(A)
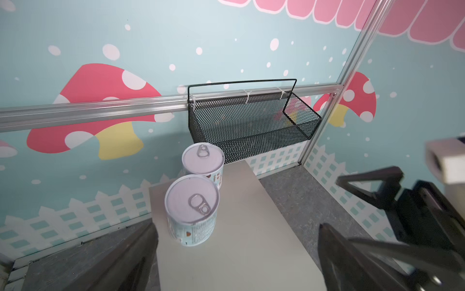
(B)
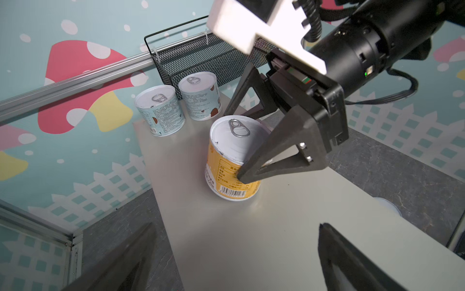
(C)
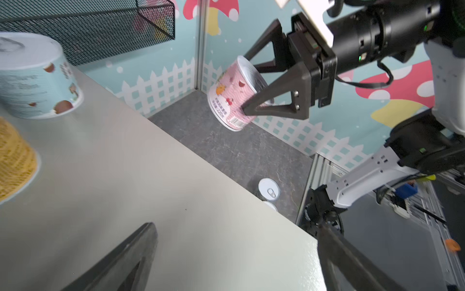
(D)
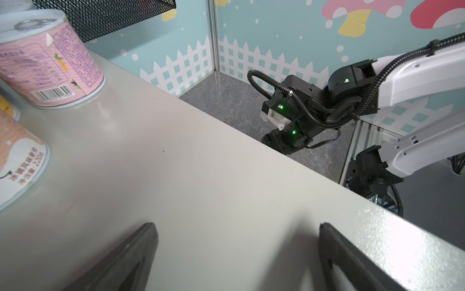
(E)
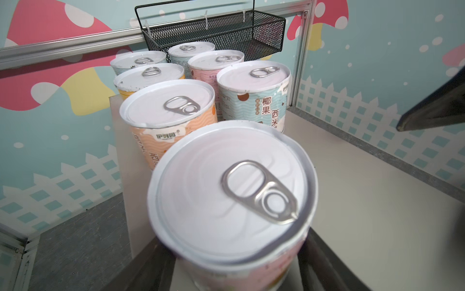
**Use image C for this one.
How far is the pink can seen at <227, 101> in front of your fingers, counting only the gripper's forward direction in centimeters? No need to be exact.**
15 cm along the approach axis.

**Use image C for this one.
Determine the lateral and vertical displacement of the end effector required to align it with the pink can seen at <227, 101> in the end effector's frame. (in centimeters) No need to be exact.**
Go 1 cm left and 4 cm up.

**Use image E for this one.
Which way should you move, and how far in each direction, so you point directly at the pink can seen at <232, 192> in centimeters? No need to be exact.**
Just 0 cm left and 4 cm up.

